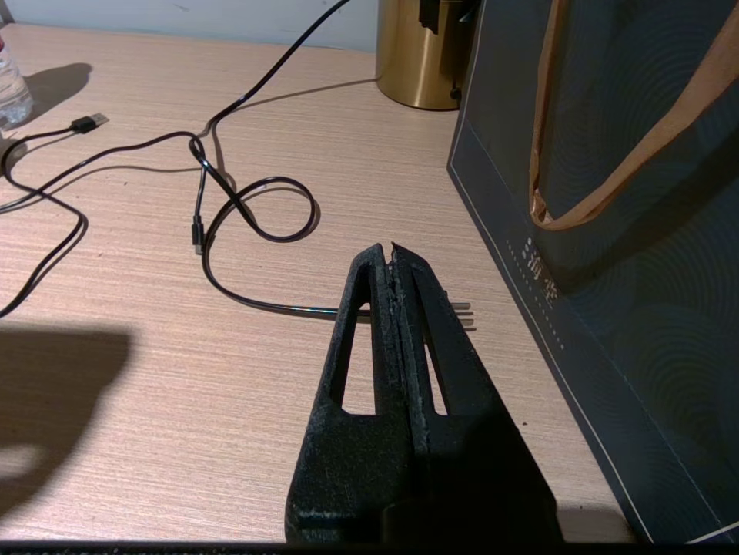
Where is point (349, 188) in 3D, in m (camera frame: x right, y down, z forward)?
(-0.017, -0.073, 0.410)

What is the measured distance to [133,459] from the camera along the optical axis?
0.843ft

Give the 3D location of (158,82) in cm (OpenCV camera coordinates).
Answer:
(-22.4, -20.5, 51.2)

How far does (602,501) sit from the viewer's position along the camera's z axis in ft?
0.848

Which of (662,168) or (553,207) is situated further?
(553,207)

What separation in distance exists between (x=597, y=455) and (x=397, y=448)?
0.770 ft

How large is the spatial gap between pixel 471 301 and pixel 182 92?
36.9 centimetres

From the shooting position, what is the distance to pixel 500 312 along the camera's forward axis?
1.103ft

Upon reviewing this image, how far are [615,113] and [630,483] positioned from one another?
173 mm

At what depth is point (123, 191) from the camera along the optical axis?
400 mm

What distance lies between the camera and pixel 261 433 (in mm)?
270

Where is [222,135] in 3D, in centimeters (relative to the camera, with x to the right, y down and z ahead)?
(-13.7, -13.2, 45.3)

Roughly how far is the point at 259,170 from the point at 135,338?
182 mm

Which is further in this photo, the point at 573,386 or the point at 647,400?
the point at 573,386

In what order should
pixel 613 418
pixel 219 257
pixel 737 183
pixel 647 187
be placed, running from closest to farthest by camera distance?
pixel 737 183 → pixel 647 187 → pixel 613 418 → pixel 219 257

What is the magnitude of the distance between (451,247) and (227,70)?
1.107 ft

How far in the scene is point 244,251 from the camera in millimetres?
361

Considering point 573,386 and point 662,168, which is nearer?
point 662,168

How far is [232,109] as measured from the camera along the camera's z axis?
47.8cm

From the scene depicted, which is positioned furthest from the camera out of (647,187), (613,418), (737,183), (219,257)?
(219,257)

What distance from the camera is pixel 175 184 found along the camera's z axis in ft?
1.338

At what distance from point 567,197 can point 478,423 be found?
201 millimetres

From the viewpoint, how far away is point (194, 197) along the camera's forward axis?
39.7cm
